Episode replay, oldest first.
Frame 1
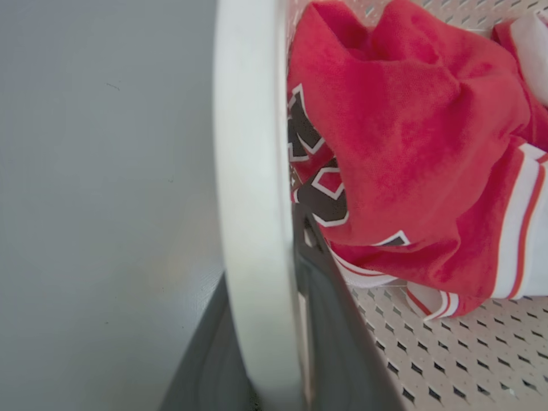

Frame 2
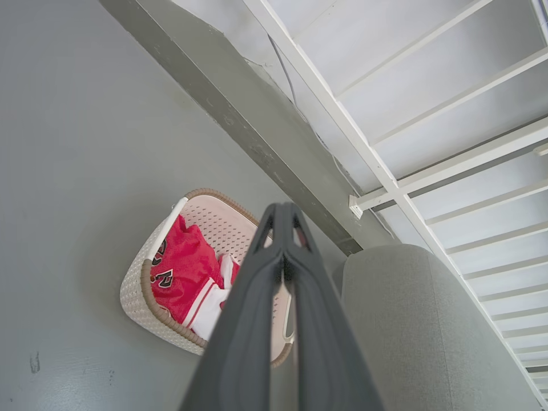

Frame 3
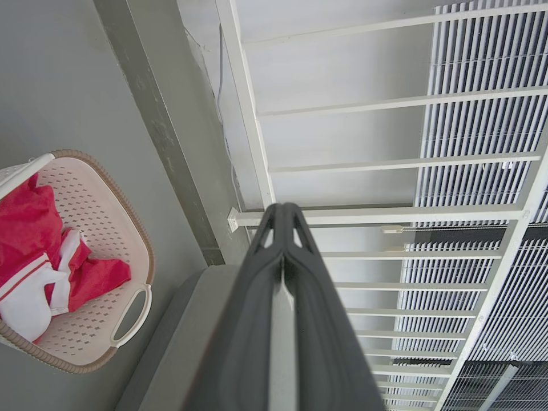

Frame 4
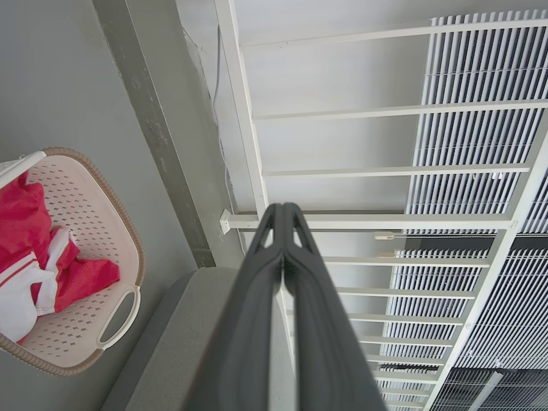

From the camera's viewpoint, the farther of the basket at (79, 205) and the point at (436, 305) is the point at (436, 305).
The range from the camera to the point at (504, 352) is 1379 mm.
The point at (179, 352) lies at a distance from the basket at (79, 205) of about 355 mm.
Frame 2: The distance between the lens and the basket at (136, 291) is 356 mm.
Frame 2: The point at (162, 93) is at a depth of 657 mm.
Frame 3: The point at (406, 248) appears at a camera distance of 1115 mm.
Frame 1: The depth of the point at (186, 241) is 363 mm.
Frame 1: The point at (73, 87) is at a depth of 336 mm.
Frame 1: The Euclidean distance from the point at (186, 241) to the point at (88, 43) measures 280 mm.
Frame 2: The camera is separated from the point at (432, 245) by 1070 mm.
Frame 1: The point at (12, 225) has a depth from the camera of 348 mm.
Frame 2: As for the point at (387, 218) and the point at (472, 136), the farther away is the point at (387, 218).
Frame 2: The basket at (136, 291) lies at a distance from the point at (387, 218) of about 1161 mm.
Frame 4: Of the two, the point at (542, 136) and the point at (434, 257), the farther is the point at (434, 257).
